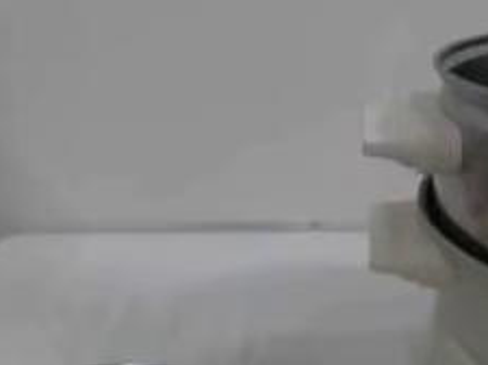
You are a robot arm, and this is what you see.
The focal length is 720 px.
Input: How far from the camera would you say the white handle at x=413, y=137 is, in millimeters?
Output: 332 millimeters
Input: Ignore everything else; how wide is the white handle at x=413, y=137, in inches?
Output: 1.8 inches
